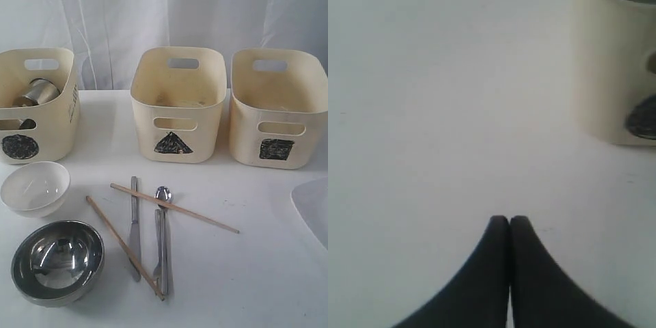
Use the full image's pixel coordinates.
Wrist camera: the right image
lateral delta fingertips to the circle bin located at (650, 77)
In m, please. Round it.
For the circle bin located at (650, 77): 0.08 meters right.
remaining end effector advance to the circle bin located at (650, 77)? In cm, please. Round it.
10 centimeters more.
